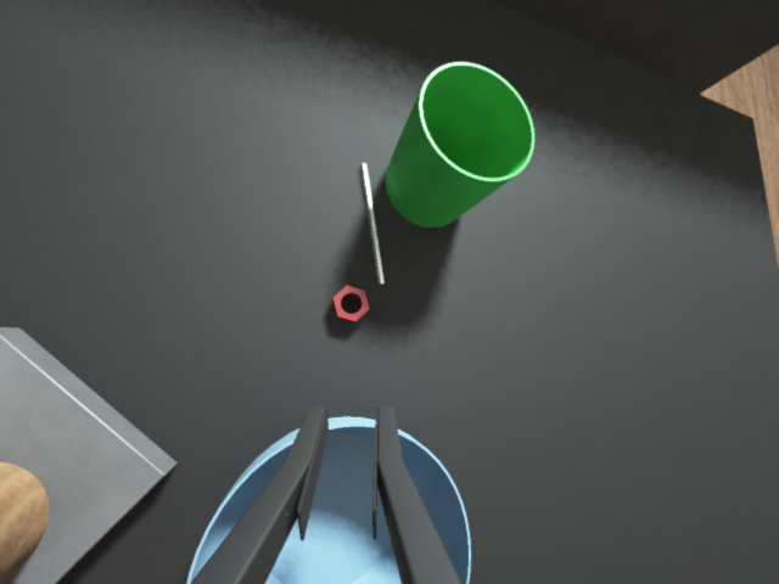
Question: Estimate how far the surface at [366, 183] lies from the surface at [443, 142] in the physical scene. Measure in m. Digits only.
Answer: 0.064

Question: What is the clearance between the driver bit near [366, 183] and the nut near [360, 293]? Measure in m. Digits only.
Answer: 0.012

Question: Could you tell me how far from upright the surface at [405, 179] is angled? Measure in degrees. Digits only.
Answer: 2

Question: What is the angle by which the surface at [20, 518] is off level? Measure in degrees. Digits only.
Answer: 90

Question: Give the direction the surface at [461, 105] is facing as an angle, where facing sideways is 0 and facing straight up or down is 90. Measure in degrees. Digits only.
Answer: 1

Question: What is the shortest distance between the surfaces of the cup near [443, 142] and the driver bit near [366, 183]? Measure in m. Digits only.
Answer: 0.012

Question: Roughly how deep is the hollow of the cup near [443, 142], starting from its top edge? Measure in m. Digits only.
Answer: 0.064

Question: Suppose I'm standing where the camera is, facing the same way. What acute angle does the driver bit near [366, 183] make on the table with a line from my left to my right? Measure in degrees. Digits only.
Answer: 81

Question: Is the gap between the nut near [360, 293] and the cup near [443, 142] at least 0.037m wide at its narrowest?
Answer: yes

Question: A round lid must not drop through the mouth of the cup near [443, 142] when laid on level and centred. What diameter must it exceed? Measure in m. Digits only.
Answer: 0.063

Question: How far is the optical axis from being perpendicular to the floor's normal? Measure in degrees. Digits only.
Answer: 71

